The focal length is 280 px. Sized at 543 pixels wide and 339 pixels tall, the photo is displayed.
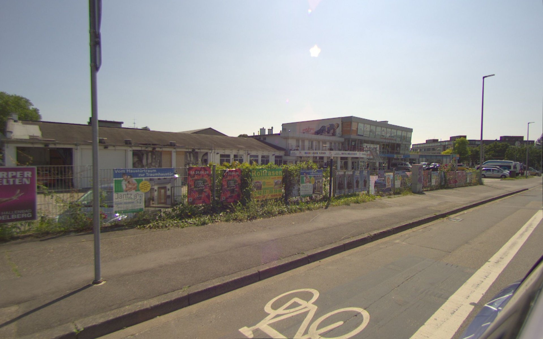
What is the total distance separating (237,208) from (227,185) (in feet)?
2.00

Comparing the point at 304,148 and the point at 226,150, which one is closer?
the point at 226,150

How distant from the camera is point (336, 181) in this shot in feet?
33.5

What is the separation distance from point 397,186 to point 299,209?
8.17 metres

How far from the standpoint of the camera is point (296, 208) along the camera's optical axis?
7.65 meters

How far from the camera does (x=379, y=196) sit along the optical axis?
11.4 meters

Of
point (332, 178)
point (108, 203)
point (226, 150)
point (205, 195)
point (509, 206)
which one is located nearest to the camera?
point (108, 203)

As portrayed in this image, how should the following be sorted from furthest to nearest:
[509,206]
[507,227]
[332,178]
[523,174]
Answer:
[523,174]
[509,206]
[332,178]
[507,227]

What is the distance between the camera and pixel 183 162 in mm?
26863

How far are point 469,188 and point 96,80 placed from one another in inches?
811

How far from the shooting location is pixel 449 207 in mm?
9732

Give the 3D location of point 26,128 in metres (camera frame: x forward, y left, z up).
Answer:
(28.24, 24.33, 3.70)

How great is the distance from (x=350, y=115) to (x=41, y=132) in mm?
47962

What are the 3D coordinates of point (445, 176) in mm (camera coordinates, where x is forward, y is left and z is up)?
(18407, -11611, -640)

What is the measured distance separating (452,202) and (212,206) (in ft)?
30.8

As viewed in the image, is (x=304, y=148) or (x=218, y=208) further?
(x=304, y=148)

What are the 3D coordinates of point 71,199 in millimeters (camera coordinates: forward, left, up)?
(4940, 3462, -567)

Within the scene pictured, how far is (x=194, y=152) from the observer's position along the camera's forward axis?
2753 cm

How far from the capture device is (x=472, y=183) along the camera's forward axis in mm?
22603

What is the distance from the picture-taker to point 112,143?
24.9 m

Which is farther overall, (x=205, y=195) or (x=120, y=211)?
(x=205, y=195)

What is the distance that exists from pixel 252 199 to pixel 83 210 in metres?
3.54

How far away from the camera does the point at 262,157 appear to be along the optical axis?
4315 centimetres
